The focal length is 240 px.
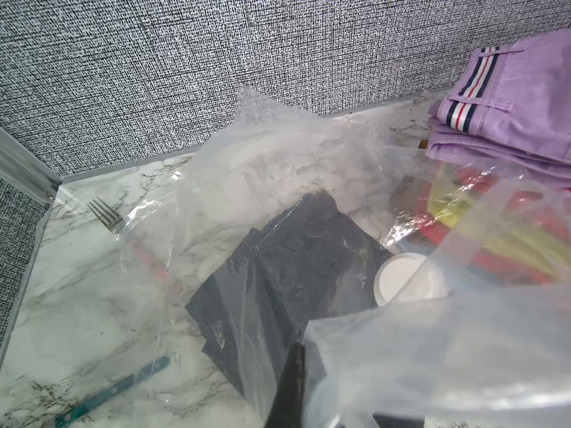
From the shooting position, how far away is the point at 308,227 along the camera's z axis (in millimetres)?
352

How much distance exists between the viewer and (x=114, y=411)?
260 millimetres

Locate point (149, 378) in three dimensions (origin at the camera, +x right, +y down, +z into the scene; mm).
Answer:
(-153, 174, 274)

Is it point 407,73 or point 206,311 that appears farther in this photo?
point 407,73

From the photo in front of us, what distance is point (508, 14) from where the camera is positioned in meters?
0.480

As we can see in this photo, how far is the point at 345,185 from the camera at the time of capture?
0.394 meters

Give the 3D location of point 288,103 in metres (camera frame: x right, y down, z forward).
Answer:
(0.008, -0.215, 0.498)

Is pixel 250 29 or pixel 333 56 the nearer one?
pixel 250 29

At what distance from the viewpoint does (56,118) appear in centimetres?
41.8

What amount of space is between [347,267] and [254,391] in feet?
0.559

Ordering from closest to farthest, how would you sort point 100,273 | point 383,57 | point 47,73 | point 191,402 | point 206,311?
point 191,402 → point 206,311 → point 100,273 → point 47,73 → point 383,57

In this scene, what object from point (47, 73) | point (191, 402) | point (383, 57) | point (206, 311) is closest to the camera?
point (191, 402)

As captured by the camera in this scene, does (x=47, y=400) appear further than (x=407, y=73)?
No

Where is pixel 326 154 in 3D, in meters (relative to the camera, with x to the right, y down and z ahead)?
(0.077, -0.102, 0.435)

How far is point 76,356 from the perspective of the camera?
11.49 inches

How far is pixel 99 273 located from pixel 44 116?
27.3cm

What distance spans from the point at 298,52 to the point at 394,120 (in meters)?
0.225

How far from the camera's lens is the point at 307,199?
0.374 m

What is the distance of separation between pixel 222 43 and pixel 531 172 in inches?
18.29

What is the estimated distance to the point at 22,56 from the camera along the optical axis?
0.357 metres

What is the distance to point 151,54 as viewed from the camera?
390 mm

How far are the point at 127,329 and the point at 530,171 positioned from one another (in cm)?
50.7

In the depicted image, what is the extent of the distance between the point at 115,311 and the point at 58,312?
0.075 meters
